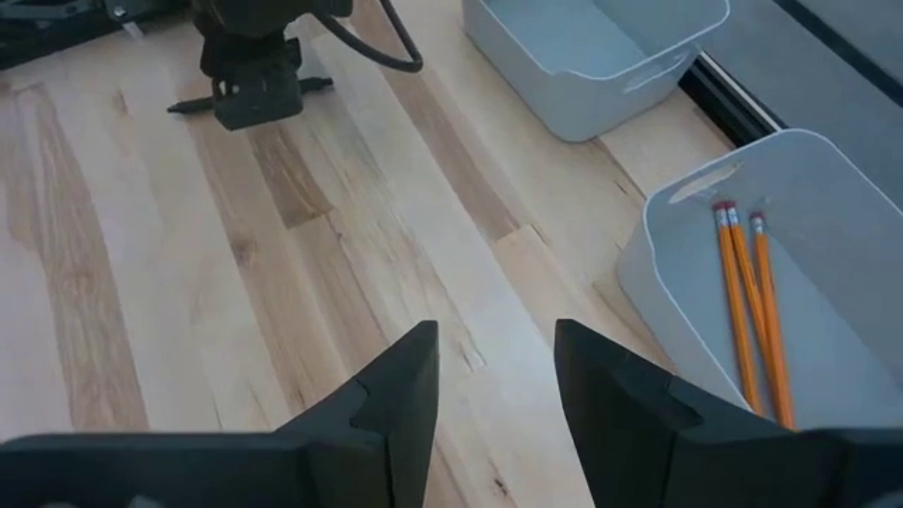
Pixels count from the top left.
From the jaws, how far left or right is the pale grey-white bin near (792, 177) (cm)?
right: 21.8 cm
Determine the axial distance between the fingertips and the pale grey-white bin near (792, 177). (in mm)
211 mm
